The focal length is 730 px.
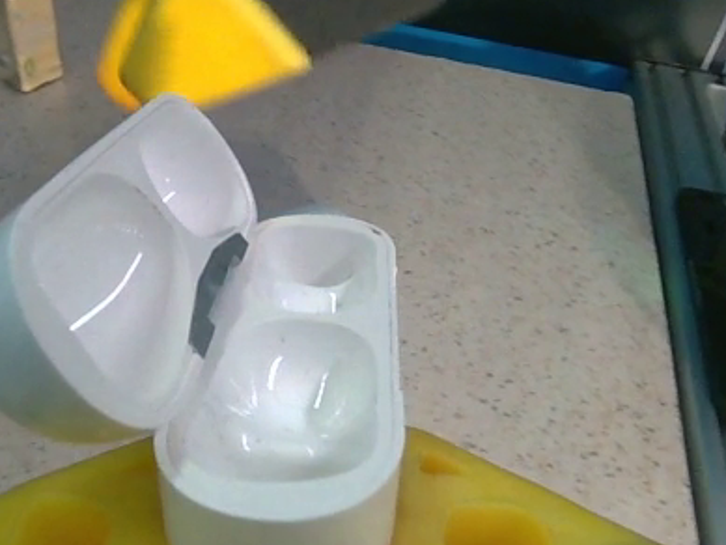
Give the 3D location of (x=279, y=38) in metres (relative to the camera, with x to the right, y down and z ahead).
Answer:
(-0.017, -0.047, 0.141)

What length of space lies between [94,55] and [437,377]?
411 millimetres

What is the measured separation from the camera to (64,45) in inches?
23.49

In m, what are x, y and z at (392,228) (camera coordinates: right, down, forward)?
(0.019, -0.029, 0.477)

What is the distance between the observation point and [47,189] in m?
0.059

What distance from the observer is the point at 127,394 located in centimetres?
5.6

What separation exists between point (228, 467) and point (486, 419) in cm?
33.2

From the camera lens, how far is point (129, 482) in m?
0.071

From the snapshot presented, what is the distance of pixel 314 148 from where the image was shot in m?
0.531

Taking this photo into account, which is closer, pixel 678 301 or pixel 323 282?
pixel 323 282

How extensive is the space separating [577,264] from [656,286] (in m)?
0.047

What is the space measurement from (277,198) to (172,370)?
0.425m

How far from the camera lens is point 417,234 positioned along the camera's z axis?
47.5 centimetres

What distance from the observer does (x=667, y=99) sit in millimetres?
649

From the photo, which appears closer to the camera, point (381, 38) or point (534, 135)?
point (534, 135)

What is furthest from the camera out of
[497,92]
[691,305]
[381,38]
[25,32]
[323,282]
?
[381,38]

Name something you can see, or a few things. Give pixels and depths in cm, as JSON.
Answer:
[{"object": "case", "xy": [280, 417], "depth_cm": 6.5}]

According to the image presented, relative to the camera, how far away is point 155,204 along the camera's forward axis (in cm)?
7.7
